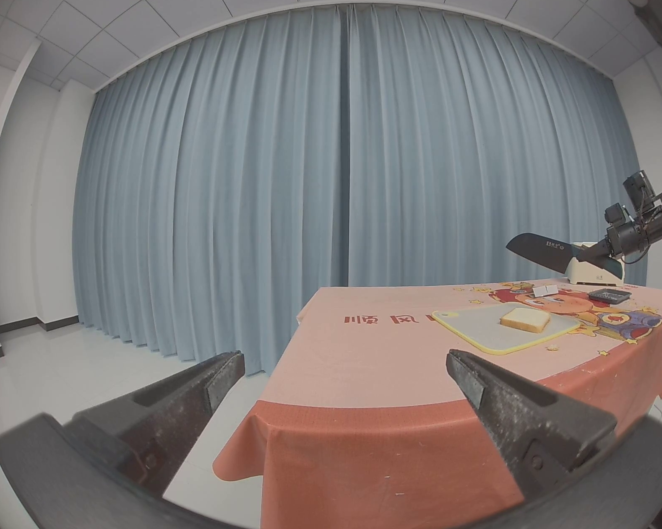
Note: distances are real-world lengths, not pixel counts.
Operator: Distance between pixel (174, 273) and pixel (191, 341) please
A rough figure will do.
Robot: 0.5 meters
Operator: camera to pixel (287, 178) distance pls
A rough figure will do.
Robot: 1.2 meters
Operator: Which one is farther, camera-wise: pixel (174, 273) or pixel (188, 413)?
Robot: Pixel (174, 273)
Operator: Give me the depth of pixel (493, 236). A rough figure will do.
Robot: 1.1 meters
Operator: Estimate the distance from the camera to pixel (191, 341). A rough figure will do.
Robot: 1.4 meters
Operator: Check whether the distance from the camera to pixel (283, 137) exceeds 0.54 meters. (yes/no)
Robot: Yes
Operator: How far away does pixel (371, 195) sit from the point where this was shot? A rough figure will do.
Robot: 1.2 meters
